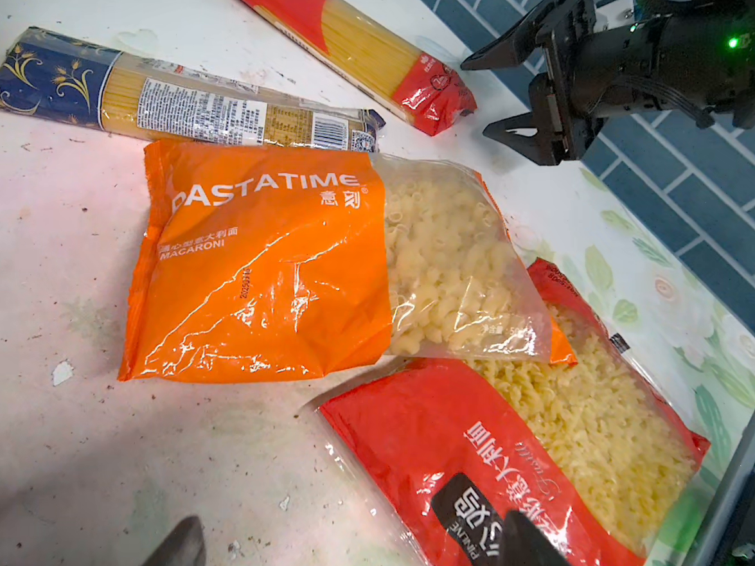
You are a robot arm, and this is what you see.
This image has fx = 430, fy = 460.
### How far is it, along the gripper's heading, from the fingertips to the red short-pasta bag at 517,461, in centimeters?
11.0 cm

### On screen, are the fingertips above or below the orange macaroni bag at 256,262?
below

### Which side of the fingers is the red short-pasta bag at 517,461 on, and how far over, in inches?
right by 3.8 in

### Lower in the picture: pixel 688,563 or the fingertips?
pixel 688,563

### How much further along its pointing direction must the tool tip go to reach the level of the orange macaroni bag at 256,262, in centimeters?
16.7 cm

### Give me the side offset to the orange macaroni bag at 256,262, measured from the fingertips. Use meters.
left by 0.051 m

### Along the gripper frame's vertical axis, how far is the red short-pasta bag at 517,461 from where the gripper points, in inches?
down by 4.0 in

